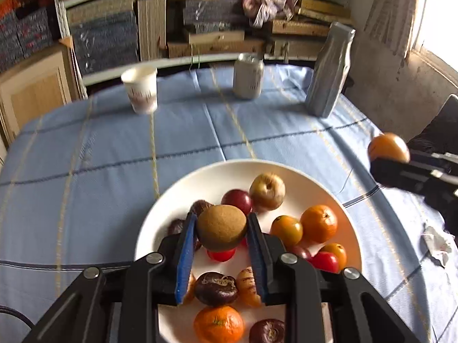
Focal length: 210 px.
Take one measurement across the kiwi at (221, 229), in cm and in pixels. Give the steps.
Physical size ≈ 2.7 cm
Edges: (221, 204), (221, 252)
Size in the image = 252 - 204 = 48 px
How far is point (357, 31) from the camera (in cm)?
106.8
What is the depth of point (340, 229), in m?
0.23
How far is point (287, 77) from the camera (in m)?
0.52
